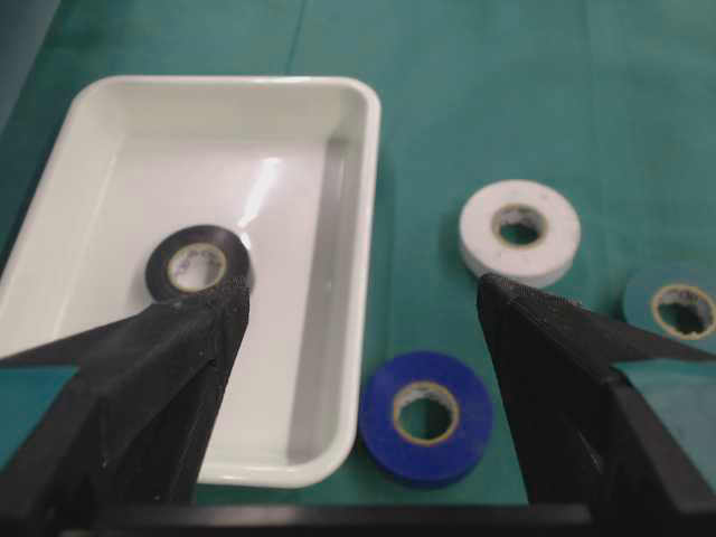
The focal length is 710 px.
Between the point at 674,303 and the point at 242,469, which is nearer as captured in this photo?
the point at 242,469

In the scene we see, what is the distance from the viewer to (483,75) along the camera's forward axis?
565mm

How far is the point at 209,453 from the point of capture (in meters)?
0.41

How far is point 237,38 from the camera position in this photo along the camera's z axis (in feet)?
1.99

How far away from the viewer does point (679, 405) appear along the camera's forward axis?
80 mm

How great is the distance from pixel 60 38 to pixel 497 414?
49.2cm

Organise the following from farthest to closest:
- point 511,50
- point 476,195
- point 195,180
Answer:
point 511,50
point 195,180
point 476,195

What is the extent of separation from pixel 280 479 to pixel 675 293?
26.4cm

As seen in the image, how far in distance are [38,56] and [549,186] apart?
44.3cm

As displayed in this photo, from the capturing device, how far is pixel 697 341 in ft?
1.36

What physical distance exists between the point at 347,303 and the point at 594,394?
0.33 metres

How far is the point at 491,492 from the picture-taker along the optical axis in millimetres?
392

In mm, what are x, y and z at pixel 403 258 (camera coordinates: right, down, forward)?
(36, -3, 478)

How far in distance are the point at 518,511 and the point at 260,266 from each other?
417 mm

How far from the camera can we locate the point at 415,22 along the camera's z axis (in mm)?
604

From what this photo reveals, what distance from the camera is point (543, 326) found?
0.11 meters

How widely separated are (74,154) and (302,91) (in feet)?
0.56

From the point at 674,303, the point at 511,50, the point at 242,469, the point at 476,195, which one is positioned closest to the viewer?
the point at 242,469

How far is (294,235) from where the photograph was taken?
49.3 centimetres

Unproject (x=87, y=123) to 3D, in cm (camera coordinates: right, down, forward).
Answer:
(-19.2, -10.3, 52.2)

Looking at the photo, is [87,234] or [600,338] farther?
[87,234]

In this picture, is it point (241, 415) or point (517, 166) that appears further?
point (517, 166)

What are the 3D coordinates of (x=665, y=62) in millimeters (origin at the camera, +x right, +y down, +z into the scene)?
(250, -159, 562)
